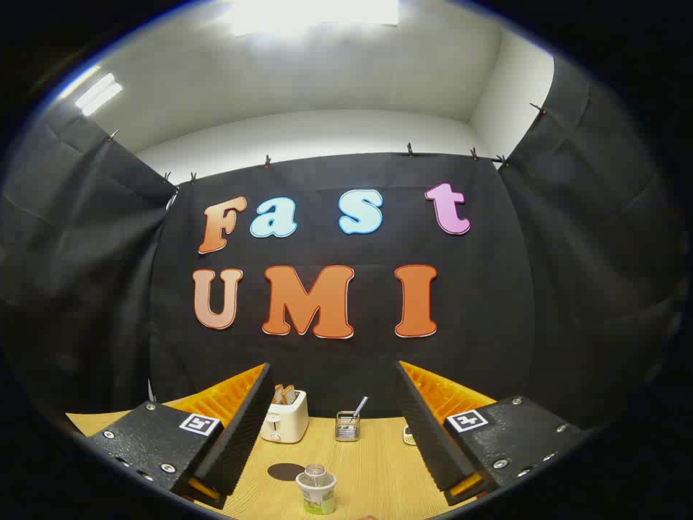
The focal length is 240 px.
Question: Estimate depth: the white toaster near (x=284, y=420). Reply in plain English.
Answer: Close to 0.475 m.

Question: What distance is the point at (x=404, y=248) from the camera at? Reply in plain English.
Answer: Its depth is about 0.919 m.

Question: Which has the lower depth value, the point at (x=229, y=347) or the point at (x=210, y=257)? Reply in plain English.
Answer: The nearer one is the point at (x=229, y=347).

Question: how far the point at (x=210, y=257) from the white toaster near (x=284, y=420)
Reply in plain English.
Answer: About 0.892 m, straight-line.

